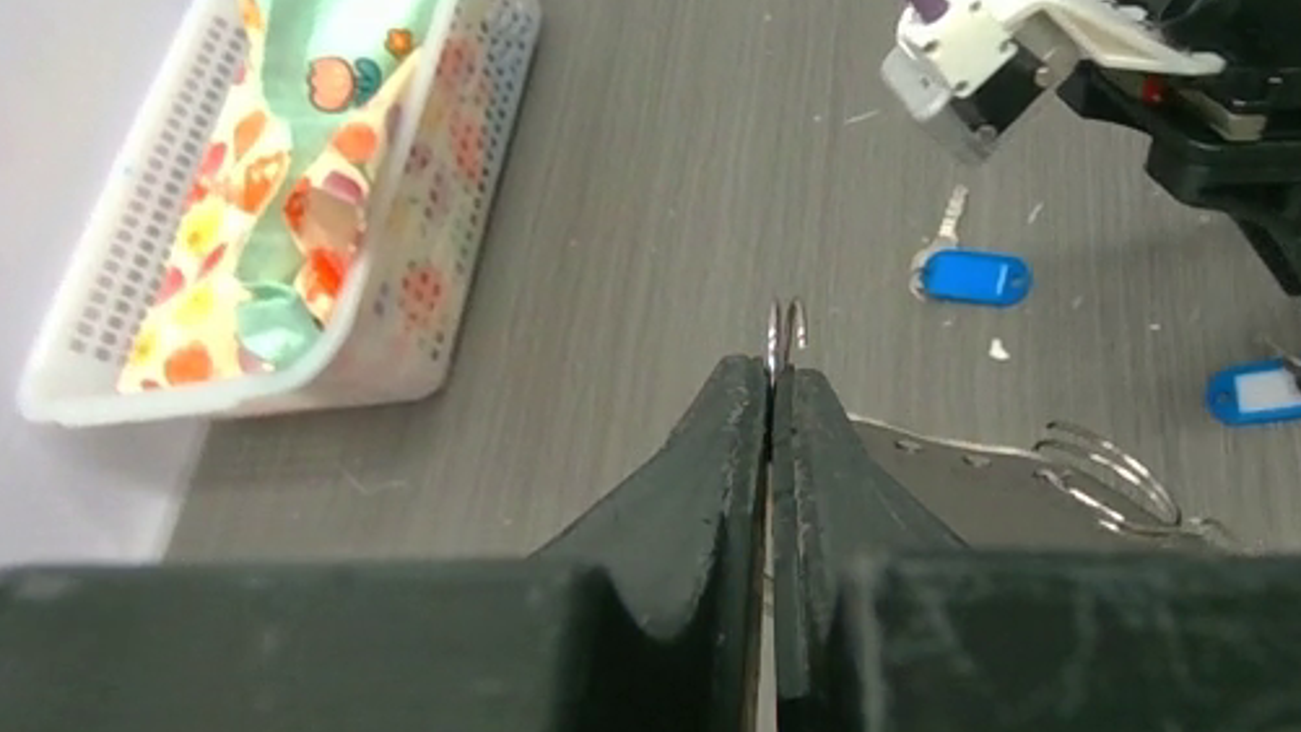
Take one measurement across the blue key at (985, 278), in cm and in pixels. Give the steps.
True span ~ 5.0 cm
Edge pixels: (919, 270), (1033, 284)
Span in pixels = sqrt((1033 - 919)**2 + (284 - 270)**2) = 115 px
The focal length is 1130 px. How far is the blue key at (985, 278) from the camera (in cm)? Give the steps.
Depth = focal length * true span / span in pixels = 1130 * 5.0 / 115 = 49.1 cm
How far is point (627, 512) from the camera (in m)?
0.093
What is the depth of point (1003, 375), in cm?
45.7
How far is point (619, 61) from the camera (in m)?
0.679
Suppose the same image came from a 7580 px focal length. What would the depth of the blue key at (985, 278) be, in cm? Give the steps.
Depth = focal length * true span / span in pixels = 7580 * 5.0 / 115 = 329.6 cm
